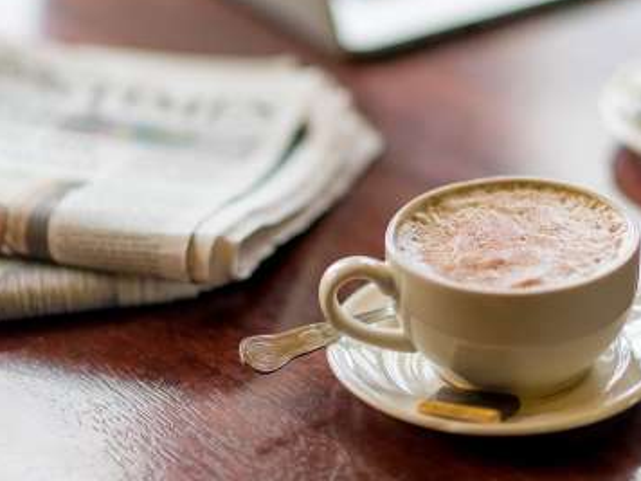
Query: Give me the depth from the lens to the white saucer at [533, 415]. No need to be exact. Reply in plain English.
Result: 945mm or so.
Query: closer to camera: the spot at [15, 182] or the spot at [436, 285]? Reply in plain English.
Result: The spot at [436, 285] is closer.
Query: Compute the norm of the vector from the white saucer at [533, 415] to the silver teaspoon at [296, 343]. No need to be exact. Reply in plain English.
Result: Around 126mm, point to point.
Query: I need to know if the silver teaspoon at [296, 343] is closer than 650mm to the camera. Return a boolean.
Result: false
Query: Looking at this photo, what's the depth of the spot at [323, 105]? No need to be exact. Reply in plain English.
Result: That's 1221mm.
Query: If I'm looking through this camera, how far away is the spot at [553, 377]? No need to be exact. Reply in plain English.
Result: Estimated at 946mm.
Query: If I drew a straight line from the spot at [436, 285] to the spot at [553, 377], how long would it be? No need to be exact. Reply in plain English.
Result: Just about 62mm.
